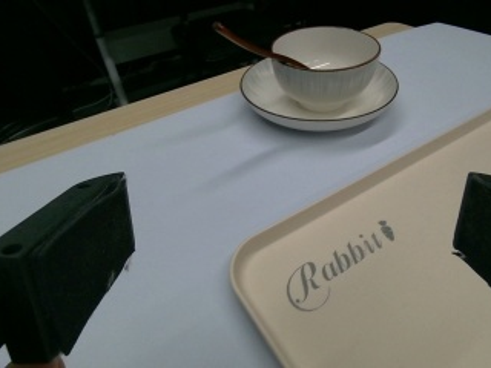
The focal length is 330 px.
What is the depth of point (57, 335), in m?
0.06
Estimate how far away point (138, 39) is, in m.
1.48
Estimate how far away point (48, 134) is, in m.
0.43
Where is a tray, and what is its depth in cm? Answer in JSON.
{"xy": [388, 305], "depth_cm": 21.6}
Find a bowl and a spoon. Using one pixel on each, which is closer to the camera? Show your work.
Bowl: at (338, 51), depth: about 39.1 cm
Spoon: at (257, 49), depth: about 30.3 cm
Compare the depths: 30.3 < 39.1
Closer to the camera: spoon
